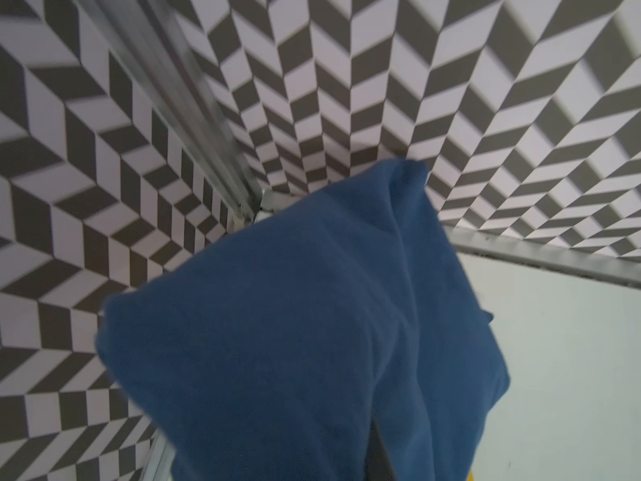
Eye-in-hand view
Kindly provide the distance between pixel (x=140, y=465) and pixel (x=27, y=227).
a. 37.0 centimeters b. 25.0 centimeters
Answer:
b. 25.0 centimeters
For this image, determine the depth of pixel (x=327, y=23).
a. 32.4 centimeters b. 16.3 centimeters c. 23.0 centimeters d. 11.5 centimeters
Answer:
b. 16.3 centimeters
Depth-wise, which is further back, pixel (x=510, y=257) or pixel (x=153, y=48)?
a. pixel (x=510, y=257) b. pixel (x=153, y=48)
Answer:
a. pixel (x=510, y=257)
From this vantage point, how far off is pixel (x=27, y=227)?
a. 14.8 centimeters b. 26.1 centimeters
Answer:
a. 14.8 centimeters
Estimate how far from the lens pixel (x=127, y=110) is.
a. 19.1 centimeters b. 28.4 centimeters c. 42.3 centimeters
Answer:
a. 19.1 centimeters
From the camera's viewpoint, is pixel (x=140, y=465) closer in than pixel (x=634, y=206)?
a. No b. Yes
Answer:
a. No
